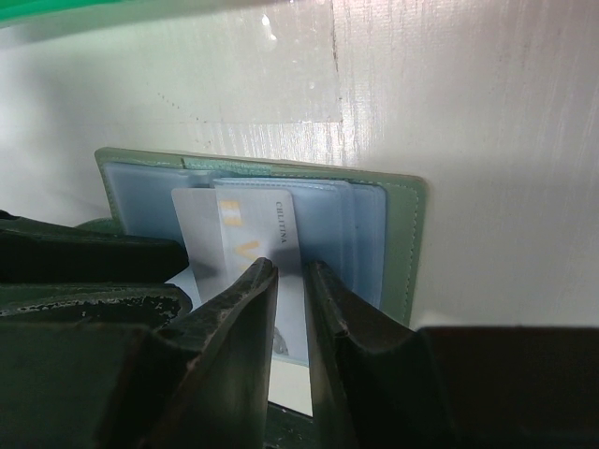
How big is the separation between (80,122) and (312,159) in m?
0.124

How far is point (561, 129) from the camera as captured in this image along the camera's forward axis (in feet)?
0.318

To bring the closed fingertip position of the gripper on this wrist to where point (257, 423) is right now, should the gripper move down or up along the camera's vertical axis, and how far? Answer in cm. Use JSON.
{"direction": "down", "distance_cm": 3.1}

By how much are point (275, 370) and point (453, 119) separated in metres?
0.160

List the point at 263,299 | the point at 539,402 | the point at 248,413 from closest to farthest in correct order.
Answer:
the point at 539,402 < the point at 248,413 < the point at 263,299

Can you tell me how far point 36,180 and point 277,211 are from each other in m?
0.172

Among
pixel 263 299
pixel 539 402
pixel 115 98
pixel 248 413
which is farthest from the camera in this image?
pixel 115 98

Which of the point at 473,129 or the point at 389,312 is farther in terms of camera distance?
the point at 389,312

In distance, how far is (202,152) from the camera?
6.07 inches

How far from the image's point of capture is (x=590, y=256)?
0.352 ft

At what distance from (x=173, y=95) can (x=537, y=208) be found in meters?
0.136

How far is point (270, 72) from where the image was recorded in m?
0.126

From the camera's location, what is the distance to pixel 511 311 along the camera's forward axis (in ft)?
0.412

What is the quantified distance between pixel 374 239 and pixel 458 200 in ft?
0.103

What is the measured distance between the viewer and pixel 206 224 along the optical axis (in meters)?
0.160

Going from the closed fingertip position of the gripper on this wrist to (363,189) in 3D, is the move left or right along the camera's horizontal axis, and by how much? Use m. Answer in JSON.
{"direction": "right", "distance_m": 0.025}

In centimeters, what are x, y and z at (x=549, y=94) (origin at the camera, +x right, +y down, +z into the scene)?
(6.6, -3.3, 9.5)

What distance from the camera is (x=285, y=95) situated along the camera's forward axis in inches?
5.00

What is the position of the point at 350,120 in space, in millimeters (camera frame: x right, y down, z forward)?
(18, -33, 121)

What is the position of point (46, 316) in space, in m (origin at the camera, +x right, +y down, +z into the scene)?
(-0.088, 0.033, 0.128)

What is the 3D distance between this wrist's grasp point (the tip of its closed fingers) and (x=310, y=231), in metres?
0.019

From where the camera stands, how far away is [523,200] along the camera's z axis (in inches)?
4.27

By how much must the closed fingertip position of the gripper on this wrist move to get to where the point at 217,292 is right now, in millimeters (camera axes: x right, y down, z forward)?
(-35, 15, 26)

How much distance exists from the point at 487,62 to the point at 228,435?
0.354 feet

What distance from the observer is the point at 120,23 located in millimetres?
143

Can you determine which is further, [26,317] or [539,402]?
[26,317]

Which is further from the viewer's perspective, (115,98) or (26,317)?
(115,98)
